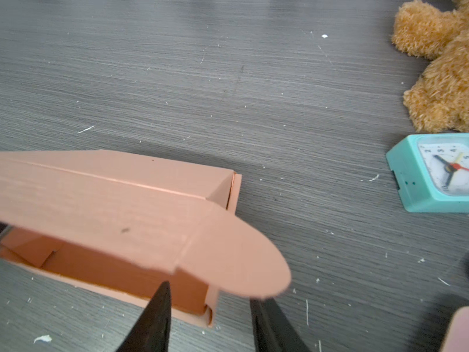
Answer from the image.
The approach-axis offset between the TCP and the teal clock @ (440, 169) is 8.5 centimetres.
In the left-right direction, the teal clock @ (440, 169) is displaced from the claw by 19.1 centimetres to the right.
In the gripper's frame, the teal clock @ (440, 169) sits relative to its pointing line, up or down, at 2.0 centimetres up.
